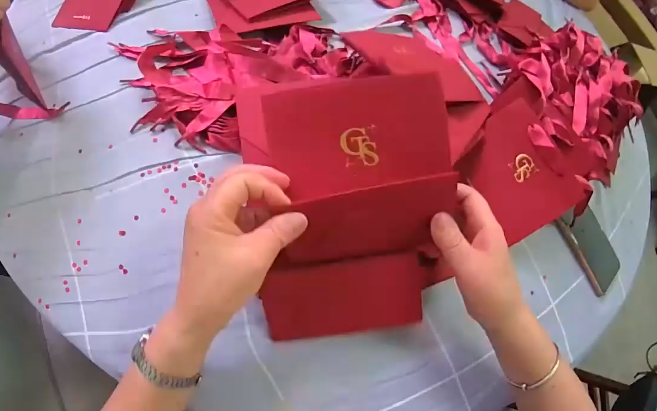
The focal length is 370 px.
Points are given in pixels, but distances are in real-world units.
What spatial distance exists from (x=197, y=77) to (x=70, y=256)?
264mm

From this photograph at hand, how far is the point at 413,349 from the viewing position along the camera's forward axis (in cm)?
33.8

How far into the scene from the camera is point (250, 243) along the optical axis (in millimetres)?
232

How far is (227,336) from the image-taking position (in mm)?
318

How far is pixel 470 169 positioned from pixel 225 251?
0.315m

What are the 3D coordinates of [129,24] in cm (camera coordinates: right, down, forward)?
(-29.3, -29.0, 45.6)

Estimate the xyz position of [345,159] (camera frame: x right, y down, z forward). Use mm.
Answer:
(13, -35, 281)

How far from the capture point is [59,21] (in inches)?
17.64

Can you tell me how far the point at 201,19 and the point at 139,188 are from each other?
0.286 metres

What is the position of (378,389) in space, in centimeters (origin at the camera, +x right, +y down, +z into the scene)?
(5.3, 17.5, 32.2)

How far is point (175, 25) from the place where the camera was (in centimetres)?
46.1

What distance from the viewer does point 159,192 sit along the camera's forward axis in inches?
14.15

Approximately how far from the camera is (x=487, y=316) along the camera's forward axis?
268 millimetres

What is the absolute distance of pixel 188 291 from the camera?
22.2 cm

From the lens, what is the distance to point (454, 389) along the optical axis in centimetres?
32.7

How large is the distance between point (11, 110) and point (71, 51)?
0.129m
